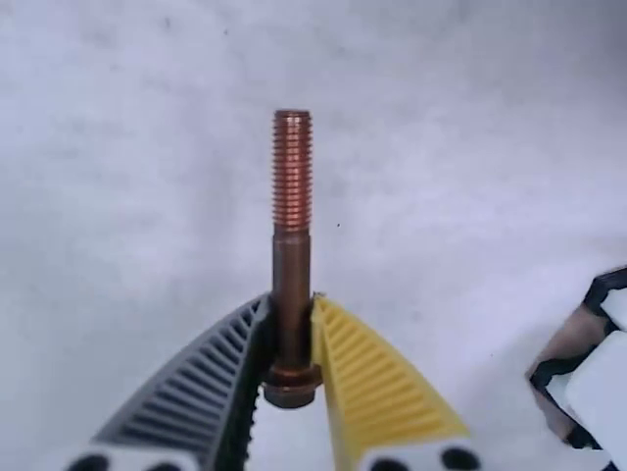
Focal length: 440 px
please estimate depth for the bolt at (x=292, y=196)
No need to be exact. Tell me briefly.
The bolt at (x=292, y=196) sits 12 centimetres from the camera.

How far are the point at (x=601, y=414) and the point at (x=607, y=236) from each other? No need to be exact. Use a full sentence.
Taking depth into account, the point at (x=601, y=414) and the point at (x=607, y=236) are 8 centimetres apart.

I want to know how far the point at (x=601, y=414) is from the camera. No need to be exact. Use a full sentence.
Relative to the camera, the point at (x=601, y=414) sits at a depth of 19 centimetres.

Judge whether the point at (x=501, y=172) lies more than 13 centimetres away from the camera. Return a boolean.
True

